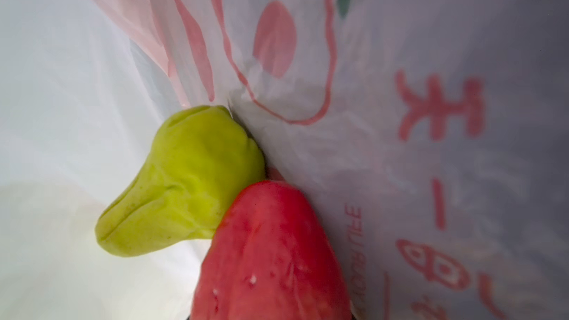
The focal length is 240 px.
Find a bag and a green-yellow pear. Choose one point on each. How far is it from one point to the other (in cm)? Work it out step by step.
Bag: at (433, 202), depth: about 4.9 cm
Green-yellow pear: at (183, 187), depth: about 10.0 cm
Offset across the image: about 6.9 cm
Depth offset = 10.0 - 4.9 = 5.1 cm
Distance = sqrt(offset across the image^2 + depth offset^2) = sqrt(6.9^2 + 5.1^2) = 8.6 cm
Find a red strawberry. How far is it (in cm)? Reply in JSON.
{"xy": [269, 275], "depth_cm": 6.9}
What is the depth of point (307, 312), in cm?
6.5
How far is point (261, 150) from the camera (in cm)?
11.5
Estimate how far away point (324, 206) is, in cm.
8.8
